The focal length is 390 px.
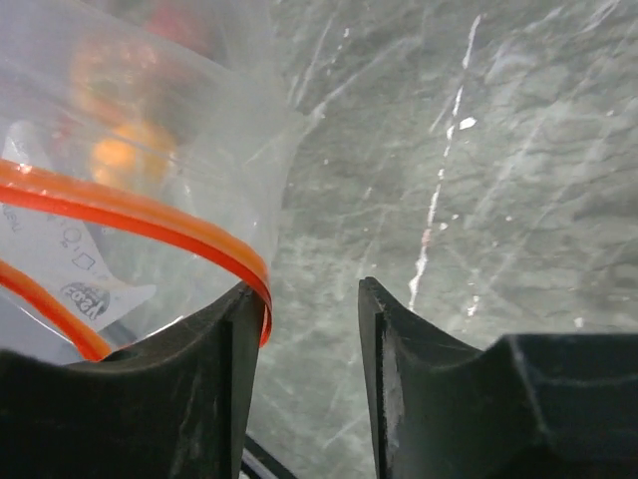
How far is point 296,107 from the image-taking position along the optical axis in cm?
31.7

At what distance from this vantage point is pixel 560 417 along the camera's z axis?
3.0 cm

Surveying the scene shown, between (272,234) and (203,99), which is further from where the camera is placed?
(203,99)

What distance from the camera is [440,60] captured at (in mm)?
237

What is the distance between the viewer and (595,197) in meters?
0.178

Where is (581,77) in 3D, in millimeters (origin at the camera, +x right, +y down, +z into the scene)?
(123, -77, 187)

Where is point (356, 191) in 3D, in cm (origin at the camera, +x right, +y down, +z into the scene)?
(2.0, -3.1, 26.8)

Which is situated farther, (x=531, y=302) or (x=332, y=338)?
(x=332, y=338)

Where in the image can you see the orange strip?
[130,225]

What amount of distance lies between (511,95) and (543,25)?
37 mm

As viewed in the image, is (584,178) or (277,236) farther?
(277,236)

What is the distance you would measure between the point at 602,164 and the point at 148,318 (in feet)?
1.453

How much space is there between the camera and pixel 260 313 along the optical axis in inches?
5.52

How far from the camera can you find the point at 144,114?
0.404 metres

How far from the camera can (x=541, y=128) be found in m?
0.196

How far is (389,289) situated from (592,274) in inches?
4.21

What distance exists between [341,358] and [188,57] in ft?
1.076

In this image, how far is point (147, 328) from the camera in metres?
0.444
